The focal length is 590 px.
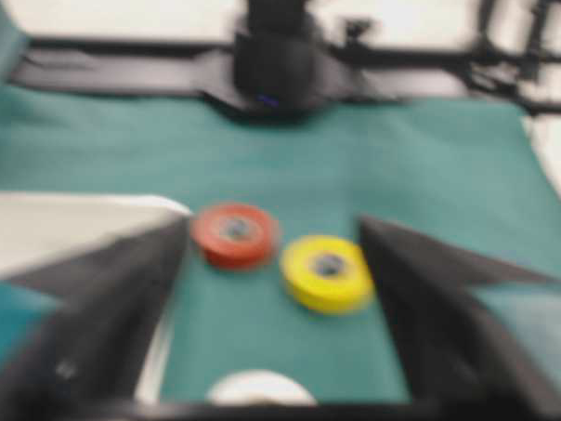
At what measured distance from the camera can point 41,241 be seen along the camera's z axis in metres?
0.551

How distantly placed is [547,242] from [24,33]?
2.376 ft

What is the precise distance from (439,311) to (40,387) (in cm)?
8.6

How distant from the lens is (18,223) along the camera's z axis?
0.545 meters

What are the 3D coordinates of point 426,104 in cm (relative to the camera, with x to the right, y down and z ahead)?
(19.3, -14.0, 78.3)

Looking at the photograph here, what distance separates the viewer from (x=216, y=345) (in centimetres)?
47.1

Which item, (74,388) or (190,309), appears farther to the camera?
(190,309)

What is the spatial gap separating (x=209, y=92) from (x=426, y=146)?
0.920 feet

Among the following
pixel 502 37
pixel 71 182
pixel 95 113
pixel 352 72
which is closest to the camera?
pixel 71 182

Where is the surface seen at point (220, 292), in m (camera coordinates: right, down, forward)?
(-0.052, 0.071, 0.517)

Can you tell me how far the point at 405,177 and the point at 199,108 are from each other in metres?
0.284

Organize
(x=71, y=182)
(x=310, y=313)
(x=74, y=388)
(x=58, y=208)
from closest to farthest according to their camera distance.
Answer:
(x=74, y=388)
(x=310, y=313)
(x=58, y=208)
(x=71, y=182)

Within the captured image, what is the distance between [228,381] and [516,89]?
0.619m

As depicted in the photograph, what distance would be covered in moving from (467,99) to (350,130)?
0.180 meters

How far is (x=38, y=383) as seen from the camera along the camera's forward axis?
0.098 m

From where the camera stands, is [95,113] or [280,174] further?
[95,113]

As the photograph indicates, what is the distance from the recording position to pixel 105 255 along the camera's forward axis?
128mm

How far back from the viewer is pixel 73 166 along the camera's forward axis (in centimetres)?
65.5

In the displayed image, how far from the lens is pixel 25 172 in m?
0.644

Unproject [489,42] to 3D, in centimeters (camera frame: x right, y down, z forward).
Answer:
(32.8, -26.4, 92.8)

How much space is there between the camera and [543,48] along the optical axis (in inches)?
32.36

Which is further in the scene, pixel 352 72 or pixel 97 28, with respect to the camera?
pixel 97 28

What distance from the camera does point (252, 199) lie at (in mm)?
621
